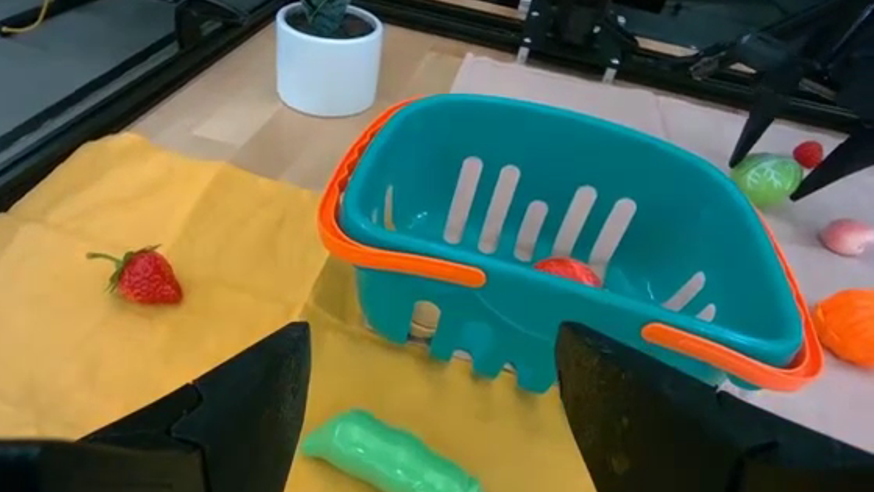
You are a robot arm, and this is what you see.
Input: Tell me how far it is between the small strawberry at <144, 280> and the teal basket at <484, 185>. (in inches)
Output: 8.8
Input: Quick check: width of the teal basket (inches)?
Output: 8.5
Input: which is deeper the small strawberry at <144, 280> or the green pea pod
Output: small strawberry
